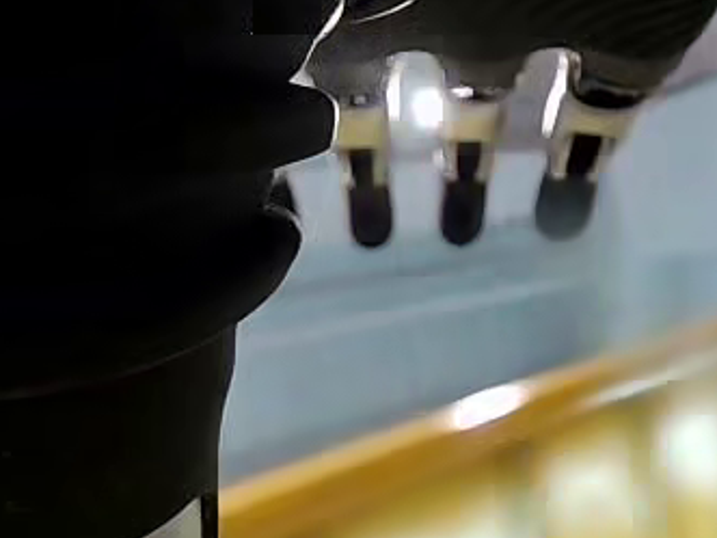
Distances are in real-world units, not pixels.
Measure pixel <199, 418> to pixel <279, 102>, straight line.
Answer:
That's roughly 4.0 cm.
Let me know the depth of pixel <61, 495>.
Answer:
It's roughly 7.3 cm from the lens.
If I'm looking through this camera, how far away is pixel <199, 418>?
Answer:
About 8.0 cm.
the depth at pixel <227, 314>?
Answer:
Close to 7.1 cm.
